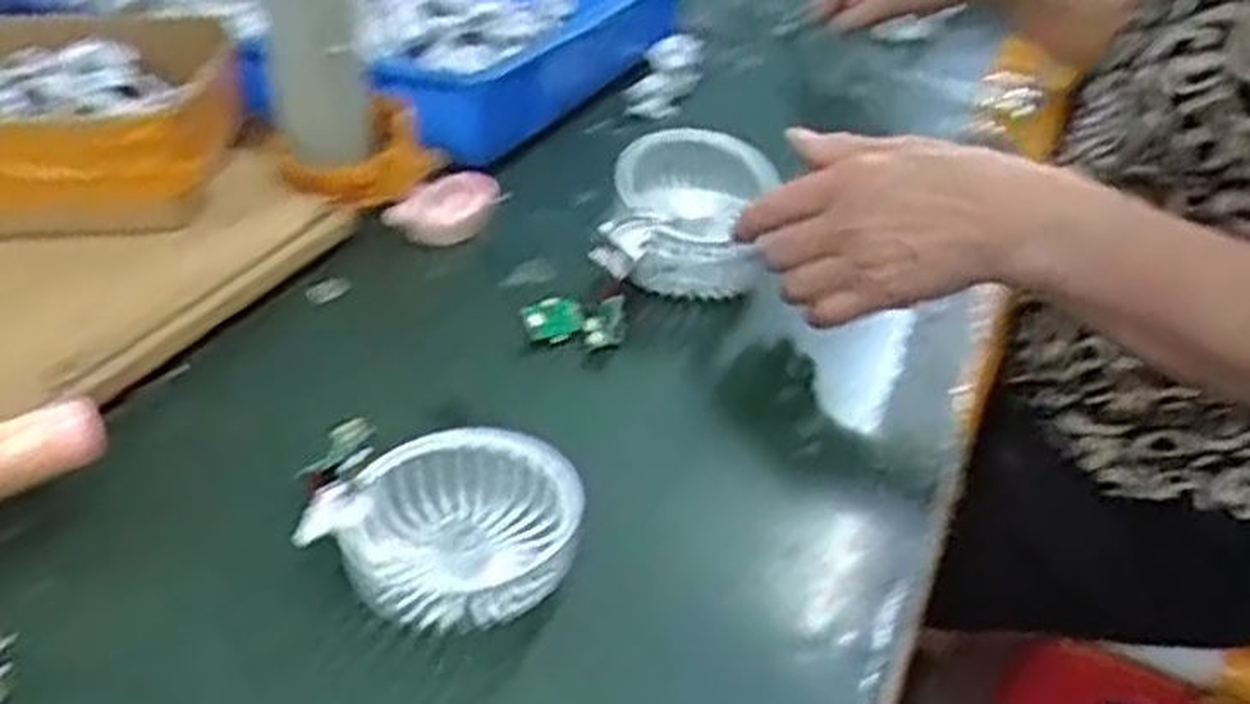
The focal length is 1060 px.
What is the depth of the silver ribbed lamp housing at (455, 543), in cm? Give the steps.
Endpoints: (293, 532), (579, 532)
True size ≈ 11.9 cm
Size in pixels = 579 - 293 = 286 px
Depth = focal length × true size / size in pixels = 1060 × 11.9 / 286 = 44.1 cm
